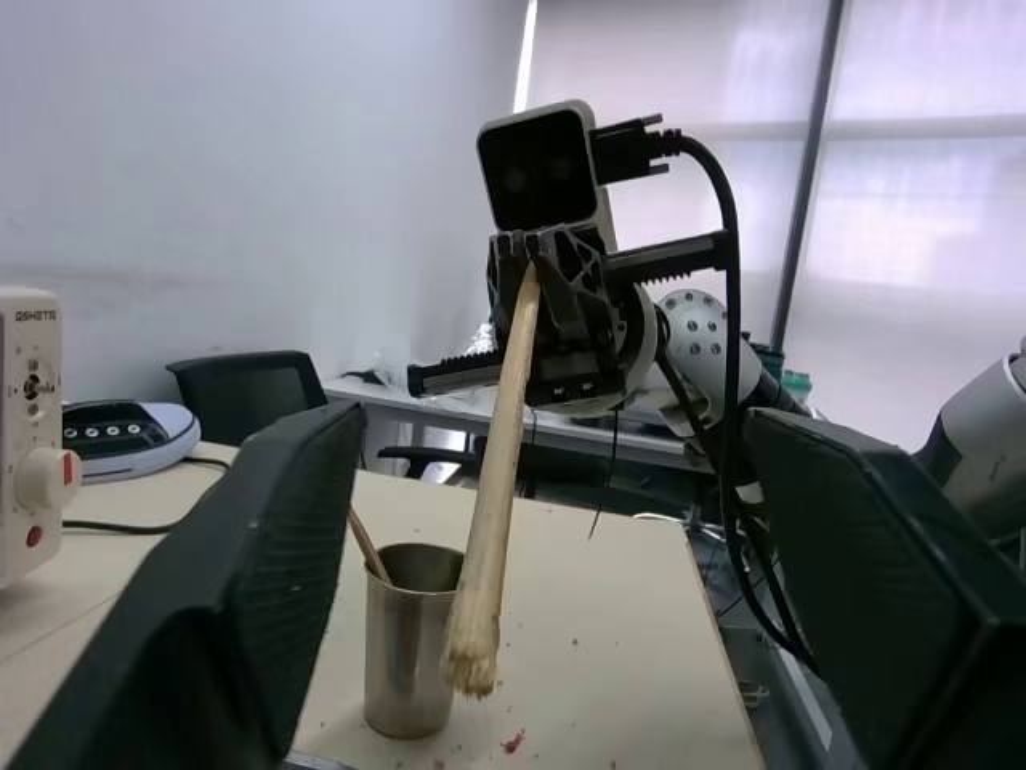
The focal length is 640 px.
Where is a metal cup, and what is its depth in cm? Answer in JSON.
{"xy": [407, 697], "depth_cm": 33.4}
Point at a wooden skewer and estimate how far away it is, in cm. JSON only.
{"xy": [472, 632], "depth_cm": 8.4}
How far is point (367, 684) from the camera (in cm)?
34.6
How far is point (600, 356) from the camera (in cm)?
23.1
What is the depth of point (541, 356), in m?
0.229
